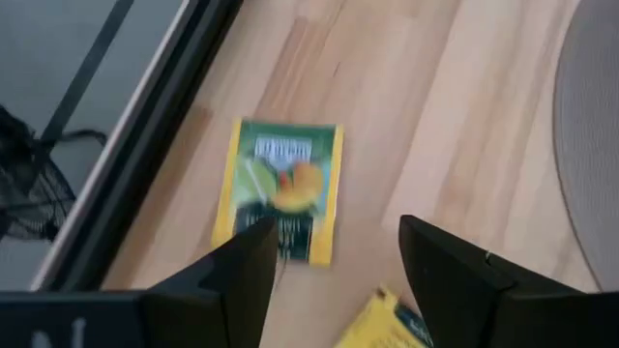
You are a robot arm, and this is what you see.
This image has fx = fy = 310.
Question: If I wanted my jaws lined up with the yellow-and-green tea sachet @ <280, 191>, how far would I slide sideways? (Unit: inches)
Answer: Left by 1.1 inches

Question: I need the approach-axis distance from the fingertips to the yellow-and-green tea sachet @ <280, 191>. (Unit: inches)
Answer: 2.4 inches

